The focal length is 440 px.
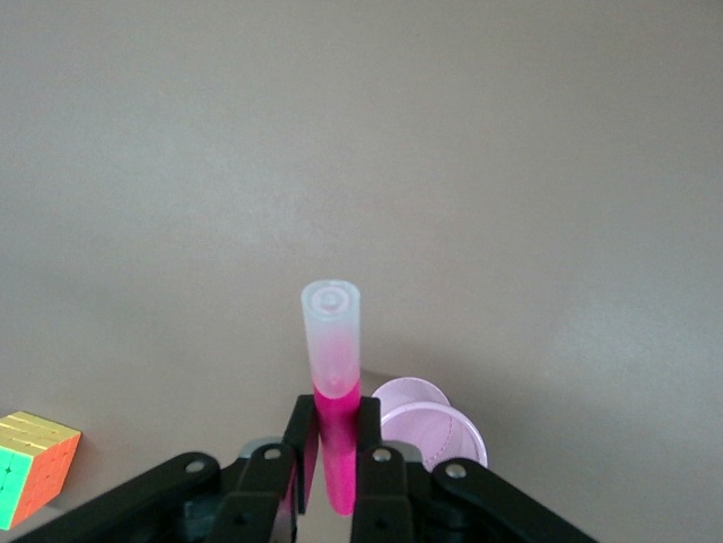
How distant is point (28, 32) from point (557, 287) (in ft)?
1.765

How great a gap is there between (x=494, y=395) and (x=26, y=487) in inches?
15.42

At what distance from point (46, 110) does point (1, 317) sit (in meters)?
0.193

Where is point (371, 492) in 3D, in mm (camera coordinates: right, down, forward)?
(1, 49, 100)

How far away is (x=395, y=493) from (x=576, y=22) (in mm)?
464

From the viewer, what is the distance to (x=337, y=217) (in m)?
0.401

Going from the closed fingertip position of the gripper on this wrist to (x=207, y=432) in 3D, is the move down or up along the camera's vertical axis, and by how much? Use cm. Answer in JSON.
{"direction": "down", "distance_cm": 7.9}

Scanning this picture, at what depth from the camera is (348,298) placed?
0.116 meters

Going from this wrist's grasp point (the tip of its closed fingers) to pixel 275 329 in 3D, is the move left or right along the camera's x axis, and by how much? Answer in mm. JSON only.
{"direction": "left", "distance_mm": 71}

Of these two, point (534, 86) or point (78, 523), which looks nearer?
point (78, 523)

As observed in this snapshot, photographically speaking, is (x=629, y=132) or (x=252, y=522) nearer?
(x=252, y=522)

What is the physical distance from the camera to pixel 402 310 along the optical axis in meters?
0.400

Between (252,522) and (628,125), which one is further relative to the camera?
(628,125)

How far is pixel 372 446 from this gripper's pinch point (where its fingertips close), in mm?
44

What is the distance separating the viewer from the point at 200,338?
39.6cm

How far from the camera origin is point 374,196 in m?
0.402

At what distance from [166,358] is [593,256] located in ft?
1.322

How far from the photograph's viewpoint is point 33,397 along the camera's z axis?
0.392 metres

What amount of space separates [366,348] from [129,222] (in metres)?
0.245

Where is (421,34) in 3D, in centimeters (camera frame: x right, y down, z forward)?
(5.3, -22.5, 40.5)

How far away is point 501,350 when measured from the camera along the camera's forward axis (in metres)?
0.401

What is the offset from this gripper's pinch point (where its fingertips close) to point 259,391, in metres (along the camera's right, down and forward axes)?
(-0.085, 0.042, 0.232)

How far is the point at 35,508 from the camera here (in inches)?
14.17

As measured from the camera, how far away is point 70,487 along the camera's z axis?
391 mm

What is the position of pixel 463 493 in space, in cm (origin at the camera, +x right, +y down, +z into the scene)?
(2.3, 5.1, 10.2)
